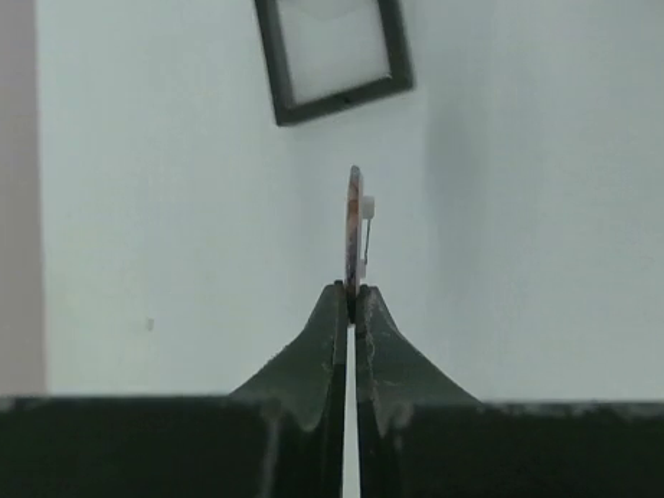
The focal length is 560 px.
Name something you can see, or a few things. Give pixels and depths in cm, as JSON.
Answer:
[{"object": "brooch", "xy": [356, 225], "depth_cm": 14.2}]

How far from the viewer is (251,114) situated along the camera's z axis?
285 millimetres

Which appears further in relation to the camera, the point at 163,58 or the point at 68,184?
the point at 68,184

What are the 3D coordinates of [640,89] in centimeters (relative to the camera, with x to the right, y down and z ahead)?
(11.0, -5.7, 19.1)

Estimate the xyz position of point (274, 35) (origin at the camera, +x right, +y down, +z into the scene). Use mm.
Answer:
(-27, -100, 261)

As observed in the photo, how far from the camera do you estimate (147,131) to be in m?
0.326

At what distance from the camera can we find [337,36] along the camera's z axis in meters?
0.248

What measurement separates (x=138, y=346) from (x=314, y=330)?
0.900 feet

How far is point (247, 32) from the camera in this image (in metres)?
0.279

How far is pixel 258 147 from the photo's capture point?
28.4 cm

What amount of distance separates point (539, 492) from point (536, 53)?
209mm

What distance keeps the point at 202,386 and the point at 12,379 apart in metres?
0.193

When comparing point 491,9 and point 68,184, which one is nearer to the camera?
point 491,9

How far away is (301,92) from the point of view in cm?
26.2

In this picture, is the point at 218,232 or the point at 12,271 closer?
the point at 218,232

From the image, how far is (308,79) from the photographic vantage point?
0.259m

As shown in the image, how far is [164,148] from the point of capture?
1.049 ft

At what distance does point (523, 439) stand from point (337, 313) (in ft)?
0.286
